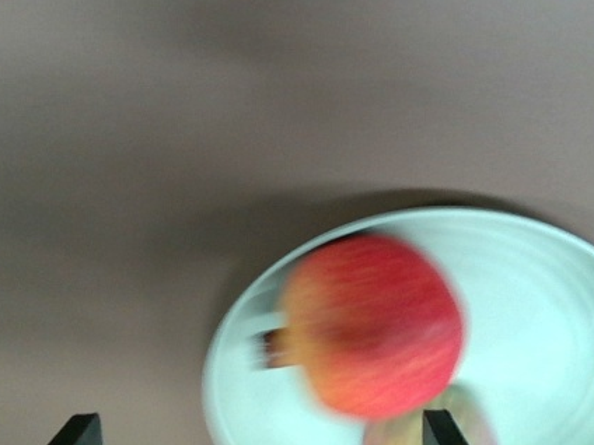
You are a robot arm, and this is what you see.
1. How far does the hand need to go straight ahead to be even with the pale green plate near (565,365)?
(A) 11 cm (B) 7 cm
A
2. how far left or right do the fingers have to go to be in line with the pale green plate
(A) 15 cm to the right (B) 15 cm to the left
A
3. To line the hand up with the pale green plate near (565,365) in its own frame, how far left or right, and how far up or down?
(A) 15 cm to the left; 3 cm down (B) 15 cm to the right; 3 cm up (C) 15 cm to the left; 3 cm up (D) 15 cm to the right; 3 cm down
D
